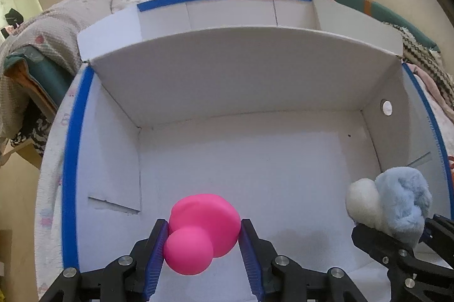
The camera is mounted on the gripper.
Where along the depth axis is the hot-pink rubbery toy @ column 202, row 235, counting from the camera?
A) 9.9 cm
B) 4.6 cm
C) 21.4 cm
A
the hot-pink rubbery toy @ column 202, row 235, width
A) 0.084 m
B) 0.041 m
B
